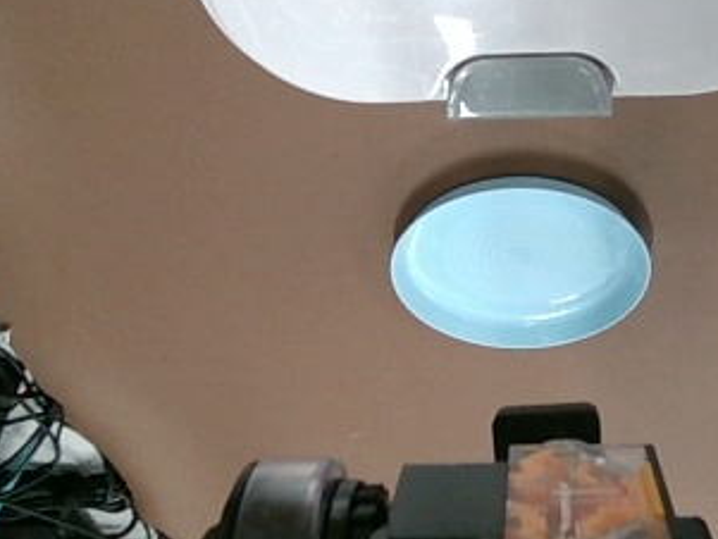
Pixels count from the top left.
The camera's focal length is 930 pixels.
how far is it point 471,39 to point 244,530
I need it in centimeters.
about 23.3 centimeters
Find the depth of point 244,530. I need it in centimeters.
about 14.2 centimeters
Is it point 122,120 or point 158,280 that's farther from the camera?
point 158,280
